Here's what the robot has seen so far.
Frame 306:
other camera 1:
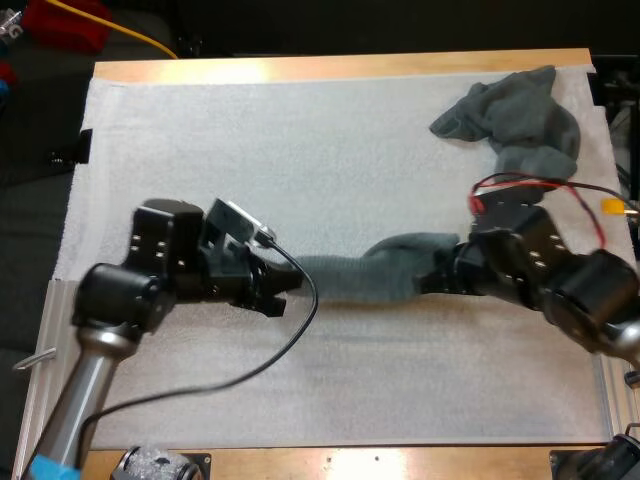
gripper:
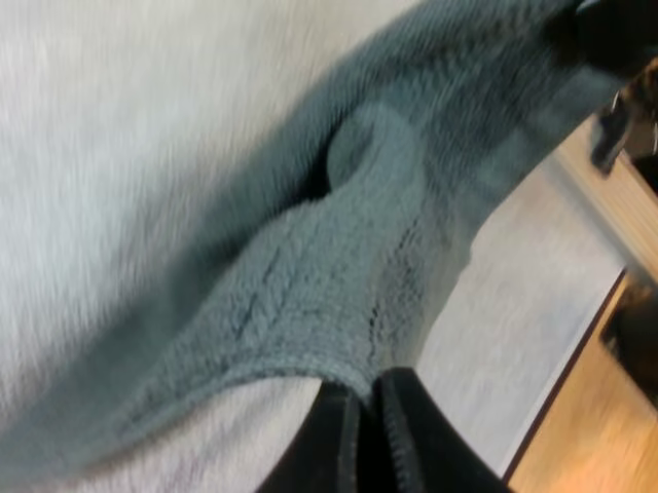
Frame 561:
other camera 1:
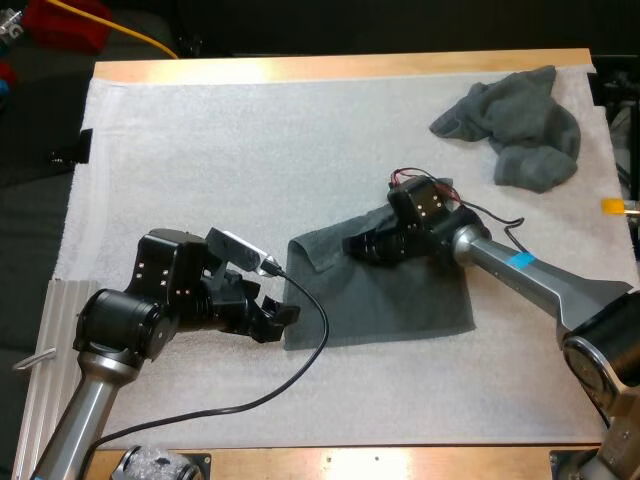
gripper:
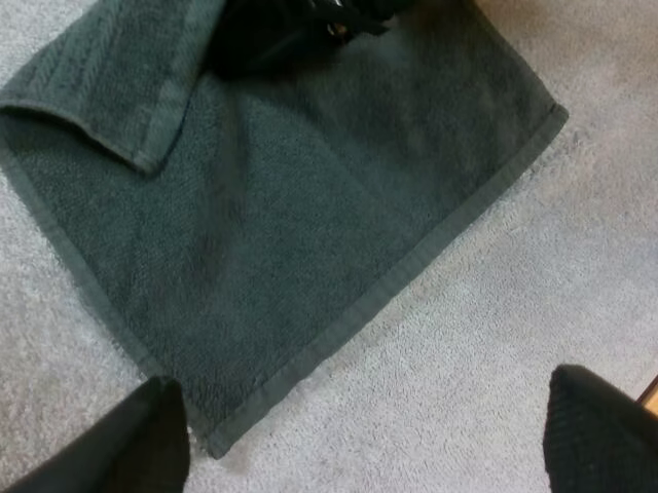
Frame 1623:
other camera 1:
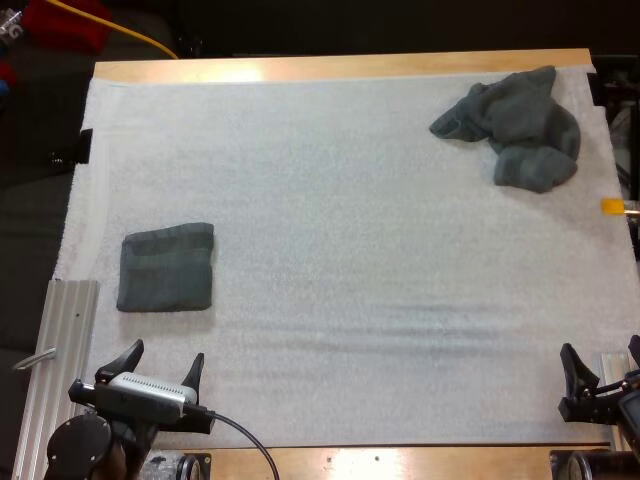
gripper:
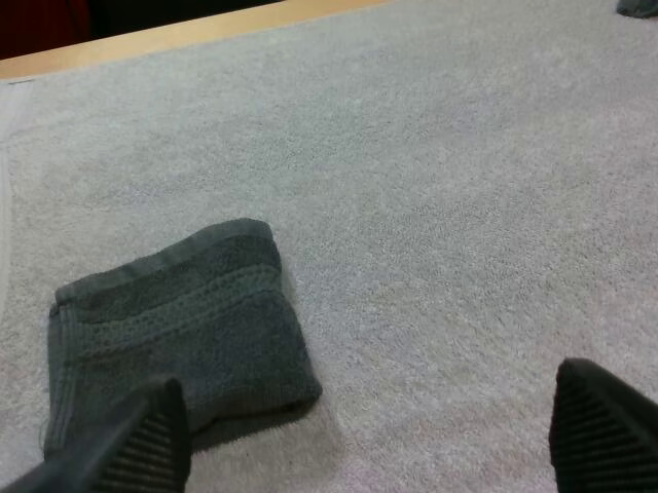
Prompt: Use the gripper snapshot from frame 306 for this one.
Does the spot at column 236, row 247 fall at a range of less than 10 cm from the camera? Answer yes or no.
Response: no

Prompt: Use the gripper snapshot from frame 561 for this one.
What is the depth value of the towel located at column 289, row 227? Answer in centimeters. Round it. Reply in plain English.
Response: Approximately 31 cm.

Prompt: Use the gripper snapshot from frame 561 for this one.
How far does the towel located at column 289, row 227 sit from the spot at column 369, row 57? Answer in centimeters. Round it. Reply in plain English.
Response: My estimate is 11 cm.

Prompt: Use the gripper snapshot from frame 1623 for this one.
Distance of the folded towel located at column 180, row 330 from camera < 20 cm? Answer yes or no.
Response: no

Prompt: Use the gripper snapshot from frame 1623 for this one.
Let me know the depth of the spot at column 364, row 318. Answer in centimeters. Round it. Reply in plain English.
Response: I'd say 38 cm.

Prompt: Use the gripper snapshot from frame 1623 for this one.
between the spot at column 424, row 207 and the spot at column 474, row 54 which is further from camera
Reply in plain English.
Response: The spot at column 474, row 54 is further away.

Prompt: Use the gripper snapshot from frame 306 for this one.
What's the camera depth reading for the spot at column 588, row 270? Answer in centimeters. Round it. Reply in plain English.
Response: I'd say 54 cm.

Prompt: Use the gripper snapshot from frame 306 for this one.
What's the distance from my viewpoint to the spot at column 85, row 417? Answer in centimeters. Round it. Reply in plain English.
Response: It's roughly 28 cm from the lens.

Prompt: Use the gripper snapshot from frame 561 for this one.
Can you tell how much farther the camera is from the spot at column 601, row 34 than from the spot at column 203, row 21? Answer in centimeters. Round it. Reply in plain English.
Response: The spot at column 601, row 34 sits 10 cm further back.

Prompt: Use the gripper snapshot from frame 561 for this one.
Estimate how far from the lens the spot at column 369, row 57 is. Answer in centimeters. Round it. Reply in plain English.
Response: 35 cm.

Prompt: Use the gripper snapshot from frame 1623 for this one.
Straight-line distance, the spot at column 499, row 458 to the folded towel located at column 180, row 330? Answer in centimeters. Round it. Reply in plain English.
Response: My estimate is 19 cm.

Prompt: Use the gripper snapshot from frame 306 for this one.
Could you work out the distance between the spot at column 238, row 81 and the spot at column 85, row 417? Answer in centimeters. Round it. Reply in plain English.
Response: Around 22 cm.

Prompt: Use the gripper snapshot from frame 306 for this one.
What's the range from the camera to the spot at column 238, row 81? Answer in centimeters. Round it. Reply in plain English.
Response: The spot at column 238, row 81 sits about 40 cm away.

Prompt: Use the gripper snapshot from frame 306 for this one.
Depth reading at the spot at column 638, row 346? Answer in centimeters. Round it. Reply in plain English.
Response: Estimated at 50 cm.

